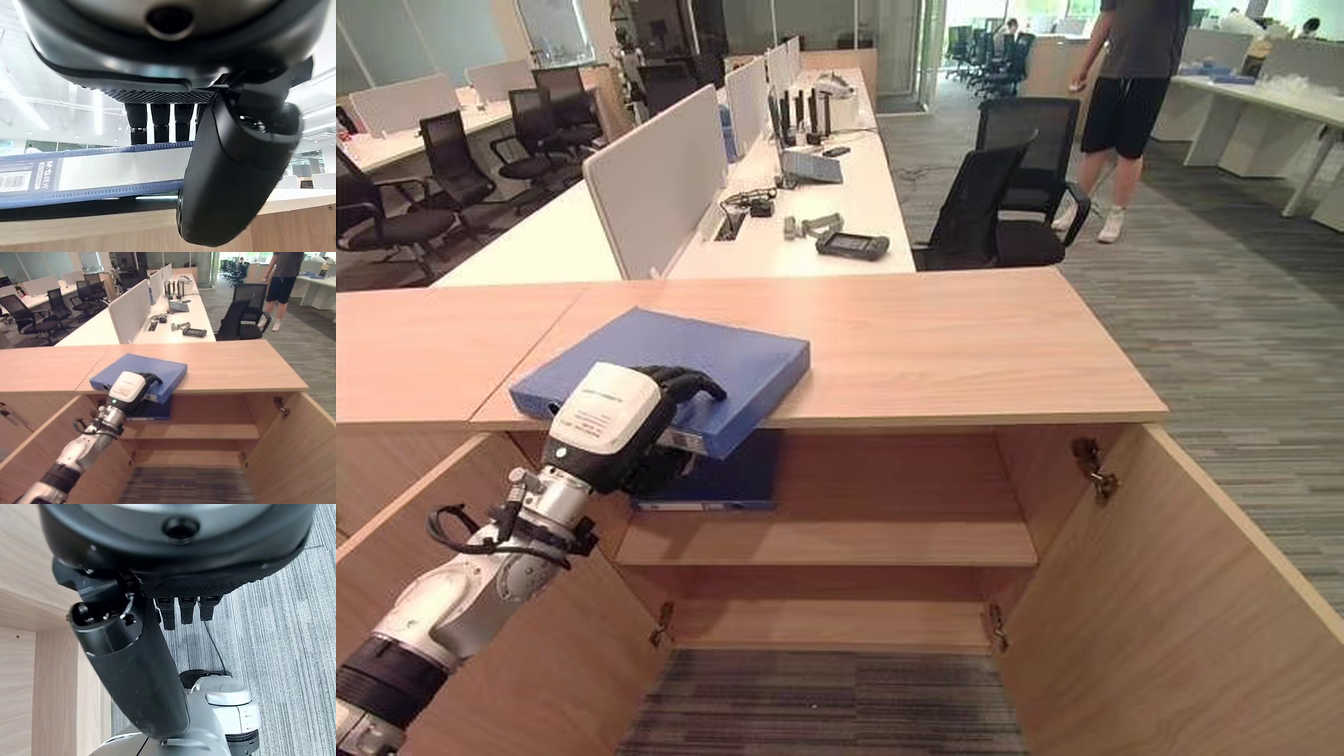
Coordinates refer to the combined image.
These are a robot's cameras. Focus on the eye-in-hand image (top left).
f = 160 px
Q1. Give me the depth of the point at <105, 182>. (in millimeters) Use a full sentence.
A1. The range from the camera to the point at <105, 182> is 105 millimeters.

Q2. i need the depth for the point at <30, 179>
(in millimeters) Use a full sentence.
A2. From the viewpoint of this photo, the point at <30, 179> is 104 millimeters away.

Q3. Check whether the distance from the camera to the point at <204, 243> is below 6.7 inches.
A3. yes

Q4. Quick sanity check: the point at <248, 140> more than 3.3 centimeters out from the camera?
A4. yes

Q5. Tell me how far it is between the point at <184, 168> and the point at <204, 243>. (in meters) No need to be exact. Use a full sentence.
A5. In the real scene, the point at <184, 168> and the point at <204, 243> are separated by 0.04 meters, point to point.

